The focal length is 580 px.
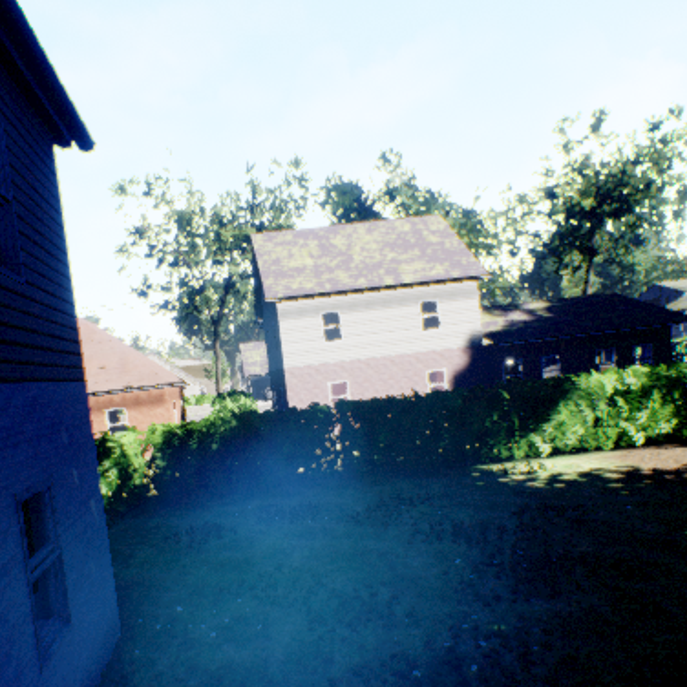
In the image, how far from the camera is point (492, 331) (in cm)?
3166

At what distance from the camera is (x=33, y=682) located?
167 inches

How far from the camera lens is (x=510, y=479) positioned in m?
14.9

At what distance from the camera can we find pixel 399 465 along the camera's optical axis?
54.8ft

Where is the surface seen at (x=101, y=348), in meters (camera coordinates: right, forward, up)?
(-12.72, 29.50, -0.29)

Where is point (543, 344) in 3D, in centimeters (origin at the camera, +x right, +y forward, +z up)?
(1004, 3164, -26)

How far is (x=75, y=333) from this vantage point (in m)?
7.34

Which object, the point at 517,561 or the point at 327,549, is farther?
the point at 327,549

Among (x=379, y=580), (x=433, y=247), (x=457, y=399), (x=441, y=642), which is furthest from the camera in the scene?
(x=433, y=247)

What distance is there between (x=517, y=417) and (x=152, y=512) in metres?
10.4

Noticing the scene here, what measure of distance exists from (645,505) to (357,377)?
18.7 m

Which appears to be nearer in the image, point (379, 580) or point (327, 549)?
point (379, 580)

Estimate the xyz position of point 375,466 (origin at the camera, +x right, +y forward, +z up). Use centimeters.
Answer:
(87, 1658, -357)

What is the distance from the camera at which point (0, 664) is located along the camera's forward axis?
3.72 metres

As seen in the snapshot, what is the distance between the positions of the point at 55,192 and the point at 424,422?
11.8 metres

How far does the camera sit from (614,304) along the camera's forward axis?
35580mm

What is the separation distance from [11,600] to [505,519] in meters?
9.37

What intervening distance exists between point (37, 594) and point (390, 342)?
25.5 metres

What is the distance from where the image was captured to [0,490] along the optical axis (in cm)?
422

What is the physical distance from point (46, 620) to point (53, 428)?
3.20m

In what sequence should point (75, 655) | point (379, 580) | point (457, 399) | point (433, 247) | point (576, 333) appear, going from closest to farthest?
point (75, 655), point (379, 580), point (457, 399), point (576, 333), point (433, 247)

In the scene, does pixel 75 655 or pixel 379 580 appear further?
pixel 379 580

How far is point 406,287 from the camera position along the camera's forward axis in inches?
1182
